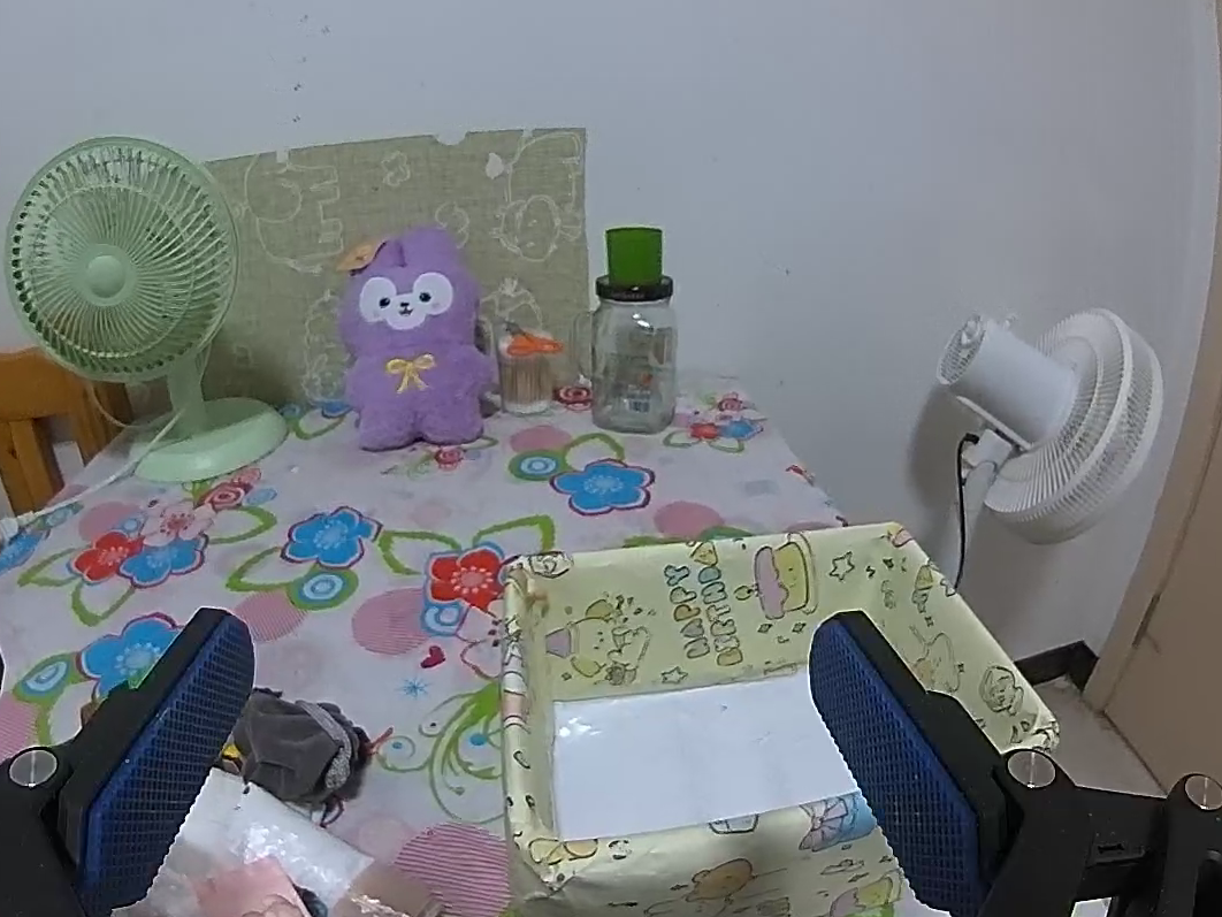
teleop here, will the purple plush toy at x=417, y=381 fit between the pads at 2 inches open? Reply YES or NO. NO
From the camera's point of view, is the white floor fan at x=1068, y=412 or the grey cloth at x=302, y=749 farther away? the white floor fan
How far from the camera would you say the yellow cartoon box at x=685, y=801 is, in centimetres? 28.1 centimetres
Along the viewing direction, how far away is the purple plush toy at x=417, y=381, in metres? 0.643 metres
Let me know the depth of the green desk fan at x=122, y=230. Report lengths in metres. 0.489 metres
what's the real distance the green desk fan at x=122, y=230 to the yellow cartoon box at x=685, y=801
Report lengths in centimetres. 55.2 centimetres
